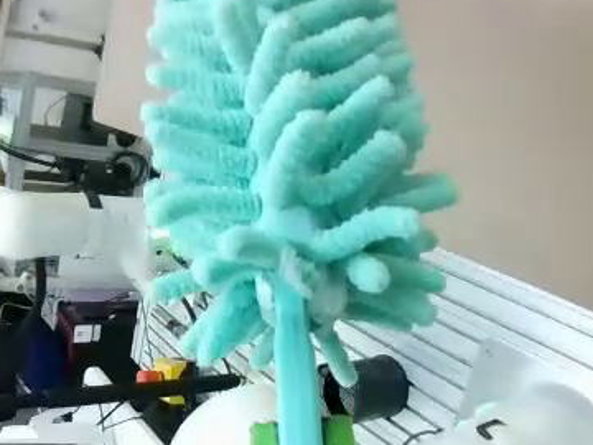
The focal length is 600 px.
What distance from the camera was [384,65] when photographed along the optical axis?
15.1 cm

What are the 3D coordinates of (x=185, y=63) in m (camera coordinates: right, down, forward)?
(-0.030, -0.044, 0.161)

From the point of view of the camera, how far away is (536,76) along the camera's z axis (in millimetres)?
517

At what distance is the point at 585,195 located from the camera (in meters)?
0.472

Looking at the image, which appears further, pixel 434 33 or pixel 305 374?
pixel 434 33

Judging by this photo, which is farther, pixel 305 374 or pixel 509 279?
pixel 509 279

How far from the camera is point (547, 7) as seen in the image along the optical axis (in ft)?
1.658

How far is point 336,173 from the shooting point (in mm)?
141

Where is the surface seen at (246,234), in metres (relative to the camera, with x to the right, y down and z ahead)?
(-0.011, 0.003, 0.135)

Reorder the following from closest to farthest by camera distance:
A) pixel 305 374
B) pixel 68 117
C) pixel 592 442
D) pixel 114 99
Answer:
1. pixel 305 374
2. pixel 592 442
3. pixel 114 99
4. pixel 68 117

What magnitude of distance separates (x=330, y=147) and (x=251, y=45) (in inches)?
1.38

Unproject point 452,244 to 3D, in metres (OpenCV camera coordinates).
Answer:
(0.157, 0.021, 0.592)

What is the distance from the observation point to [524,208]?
20.64 inches

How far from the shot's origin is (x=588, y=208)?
468mm

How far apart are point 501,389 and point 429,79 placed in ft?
1.109

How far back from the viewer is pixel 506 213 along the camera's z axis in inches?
21.25

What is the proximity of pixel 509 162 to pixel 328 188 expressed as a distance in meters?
0.447

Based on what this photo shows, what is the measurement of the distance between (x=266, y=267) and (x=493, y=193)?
1.513ft

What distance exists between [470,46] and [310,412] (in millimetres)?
537

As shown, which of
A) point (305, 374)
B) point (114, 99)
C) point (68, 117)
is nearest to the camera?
point (305, 374)

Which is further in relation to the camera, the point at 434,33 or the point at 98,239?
the point at 98,239

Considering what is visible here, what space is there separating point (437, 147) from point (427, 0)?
0.170 metres

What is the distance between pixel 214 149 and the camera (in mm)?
151
